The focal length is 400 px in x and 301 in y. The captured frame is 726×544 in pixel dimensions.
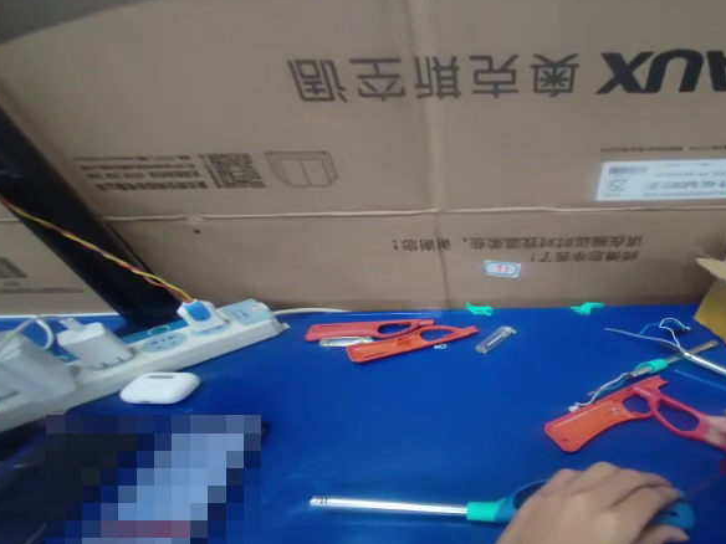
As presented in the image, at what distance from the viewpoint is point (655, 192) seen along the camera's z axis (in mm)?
365

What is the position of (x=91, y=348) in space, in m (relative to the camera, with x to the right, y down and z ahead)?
(-0.252, 0.108, 0.486)

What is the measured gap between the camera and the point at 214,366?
0.486 m

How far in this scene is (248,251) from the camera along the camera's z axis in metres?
0.546

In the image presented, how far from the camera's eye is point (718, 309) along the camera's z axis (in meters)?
0.361

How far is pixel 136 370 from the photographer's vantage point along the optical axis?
0.478 meters

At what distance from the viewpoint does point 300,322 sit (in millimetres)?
555

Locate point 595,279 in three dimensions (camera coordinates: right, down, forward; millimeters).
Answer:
(285, 6, 447)

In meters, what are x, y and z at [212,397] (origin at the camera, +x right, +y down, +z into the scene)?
(-0.142, 0.167, 0.437)

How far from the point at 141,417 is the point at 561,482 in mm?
387

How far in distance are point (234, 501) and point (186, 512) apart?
3.2 cm

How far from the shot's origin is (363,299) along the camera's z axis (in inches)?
21.95

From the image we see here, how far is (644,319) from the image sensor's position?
420mm

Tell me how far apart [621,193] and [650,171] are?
0.117 ft

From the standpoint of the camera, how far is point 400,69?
37.7 cm

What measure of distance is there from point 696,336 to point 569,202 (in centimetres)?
25.3

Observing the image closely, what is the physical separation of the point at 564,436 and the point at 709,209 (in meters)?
0.349
